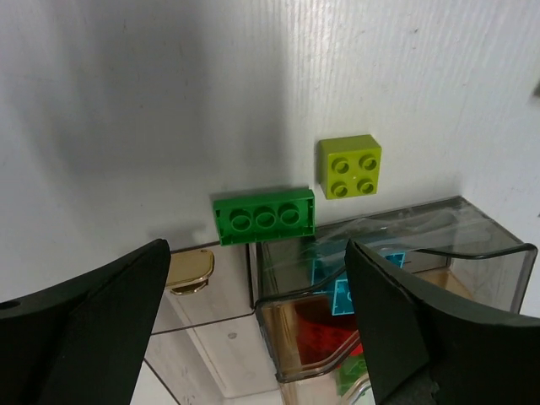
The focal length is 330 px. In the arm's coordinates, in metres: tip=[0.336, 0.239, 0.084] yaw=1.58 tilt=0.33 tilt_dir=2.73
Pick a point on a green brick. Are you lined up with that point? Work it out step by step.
Green brick: at (264, 216)
Where the gripper would land: (245, 173)
Gap right in the image ≈ 0.011 m
Gap up in the image ≈ -0.029 m
Image right, in the arm's axes = (cos(yaw), sin(yaw)) = (cos(1.58), sin(1.58)) = (-0.009, 1.000)
Image up, in the arm's axes = (-sin(yaw), cos(yaw)) = (-1.000, -0.009)
Move = gap right × image right + gap up × image up = 0.011 × (-0.009, 1.000) + (-0.029) × (-1.000, -0.009) = (0.029, 0.011) m
New position = tip + move = (0.336, 0.239) + (0.029, 0.011) = (0.365, 0.250) m
Length of the move = √(0.029² + 0.011²) = 0.031 m
Lined up (within 0.02 m)? 0.031 ≥ 0.02, so no
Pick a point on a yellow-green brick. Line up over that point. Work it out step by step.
Yellow-green brick: at (349, 166)
Where the gripper would land: (245, 173)
Gap right in the image ≈ 0.057 m
Gap up in the image ≈ 0.013 m
Image right, in the arm's axes = (cos(yaw), sin(yaw)) = (cos(1.58), sin(1.58)) = (-0.009, 1.000)
Image up, in the arm's axes = (-sin(yaw), cos(yaw)) = (-1.000, -0.009)
Move = gap right × image right + gap up × image up = 0.057 × (-0.009, 1.000) + 0.013 × (-1.000, -0.009) = (-0.014, 0.057) m
New position = tip + move = (0.336, 0.239) + (-0.014, 0.057) = (0.322, 0.296) m
Length of the move = √((-0.014)² + 0.057²) = 0.059 m
Lined up before moving (within 0.02 m)? 0.059 ≥ 0.02, so no
